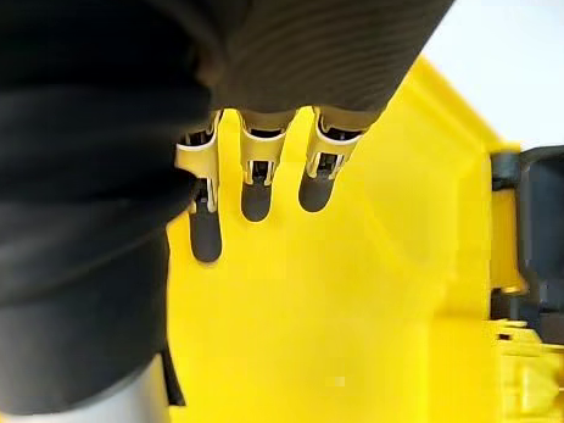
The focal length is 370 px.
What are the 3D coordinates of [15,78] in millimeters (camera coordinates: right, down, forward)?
(-30, -15, 39)

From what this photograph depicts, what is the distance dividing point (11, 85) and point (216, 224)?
4.97 inches

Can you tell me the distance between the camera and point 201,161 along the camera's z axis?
125 mm

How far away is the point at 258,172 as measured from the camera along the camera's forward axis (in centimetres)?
15.3

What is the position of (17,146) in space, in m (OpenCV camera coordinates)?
(-0.031, -0.008, 0.040)

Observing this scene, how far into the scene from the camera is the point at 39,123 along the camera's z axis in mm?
41

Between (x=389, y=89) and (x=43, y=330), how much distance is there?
0.085 meters

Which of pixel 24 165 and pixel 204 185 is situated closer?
pixel 24 165

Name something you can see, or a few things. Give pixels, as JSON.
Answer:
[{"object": "lid", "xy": [346, 330]}]

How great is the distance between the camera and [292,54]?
0.233 ft

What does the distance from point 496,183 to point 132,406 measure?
1.066 ft

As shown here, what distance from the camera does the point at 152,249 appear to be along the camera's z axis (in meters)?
0.058

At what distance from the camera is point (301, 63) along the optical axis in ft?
0.244

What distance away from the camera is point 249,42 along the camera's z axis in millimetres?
66

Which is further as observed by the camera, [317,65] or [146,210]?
[317,65]

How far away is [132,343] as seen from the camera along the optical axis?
2.26 inches

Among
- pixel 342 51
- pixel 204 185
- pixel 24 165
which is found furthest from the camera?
pixel 204 185
